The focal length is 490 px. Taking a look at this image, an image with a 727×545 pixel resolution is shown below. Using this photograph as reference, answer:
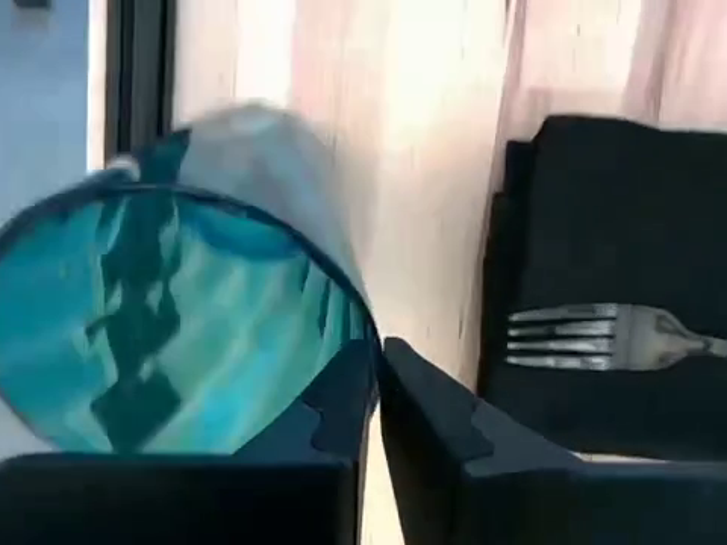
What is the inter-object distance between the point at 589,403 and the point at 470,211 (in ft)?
0.290

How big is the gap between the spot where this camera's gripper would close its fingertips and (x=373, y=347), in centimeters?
1.0

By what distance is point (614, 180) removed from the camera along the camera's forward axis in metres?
0.183

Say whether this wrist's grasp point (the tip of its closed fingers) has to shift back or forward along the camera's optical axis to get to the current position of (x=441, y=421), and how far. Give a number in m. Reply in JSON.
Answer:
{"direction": "back", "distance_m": 0.041}

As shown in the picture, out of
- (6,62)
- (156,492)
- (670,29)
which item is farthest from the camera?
(6,62)

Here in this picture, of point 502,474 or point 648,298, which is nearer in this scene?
point 502,474

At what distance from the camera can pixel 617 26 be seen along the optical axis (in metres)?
0.182

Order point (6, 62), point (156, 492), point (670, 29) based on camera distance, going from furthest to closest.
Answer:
point (6, 62), point (670, 29), point (156, 492)

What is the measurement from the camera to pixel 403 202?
0.668 feet

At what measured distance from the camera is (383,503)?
0.741 ft

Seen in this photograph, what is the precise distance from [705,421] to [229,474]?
8.41 inches

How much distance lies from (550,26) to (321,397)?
173 millimetres

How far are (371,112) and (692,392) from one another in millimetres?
163

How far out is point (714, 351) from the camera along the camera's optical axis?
0.188m

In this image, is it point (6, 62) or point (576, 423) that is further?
point (6, 62)

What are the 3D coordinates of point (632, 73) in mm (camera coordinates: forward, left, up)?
(184, -97, 72)

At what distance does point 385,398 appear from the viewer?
0.092 m

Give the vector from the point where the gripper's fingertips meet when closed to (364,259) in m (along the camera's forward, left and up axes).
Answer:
(0.100, 0.003, 0.026)

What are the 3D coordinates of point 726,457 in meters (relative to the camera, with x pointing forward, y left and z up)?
(0.192, -0.136, -0.070)

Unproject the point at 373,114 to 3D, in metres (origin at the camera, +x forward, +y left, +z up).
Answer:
(0.200, -0.003, 0.064)

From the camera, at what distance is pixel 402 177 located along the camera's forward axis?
202 millimetres

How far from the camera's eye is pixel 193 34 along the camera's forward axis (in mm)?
204

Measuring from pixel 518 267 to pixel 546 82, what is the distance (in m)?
0.070

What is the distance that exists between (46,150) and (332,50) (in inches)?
39.64

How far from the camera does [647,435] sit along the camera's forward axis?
0.640 feet

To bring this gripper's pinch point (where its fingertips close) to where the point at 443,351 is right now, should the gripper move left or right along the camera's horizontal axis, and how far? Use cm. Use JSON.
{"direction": "right", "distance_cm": 3.1}
